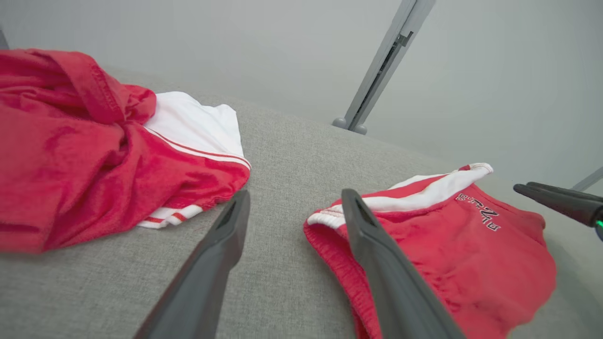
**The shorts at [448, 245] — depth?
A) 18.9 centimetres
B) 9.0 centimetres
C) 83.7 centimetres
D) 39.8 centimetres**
A)

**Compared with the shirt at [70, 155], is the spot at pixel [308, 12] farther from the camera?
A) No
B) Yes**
B)

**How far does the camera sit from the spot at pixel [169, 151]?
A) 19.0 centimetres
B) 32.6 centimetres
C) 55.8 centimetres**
A)

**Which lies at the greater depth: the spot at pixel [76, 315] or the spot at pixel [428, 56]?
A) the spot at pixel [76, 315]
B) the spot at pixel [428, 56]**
B)

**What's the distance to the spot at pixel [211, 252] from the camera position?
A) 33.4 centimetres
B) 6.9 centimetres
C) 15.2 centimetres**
B)

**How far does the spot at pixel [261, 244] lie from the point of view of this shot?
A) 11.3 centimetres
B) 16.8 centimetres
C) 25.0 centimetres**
B)

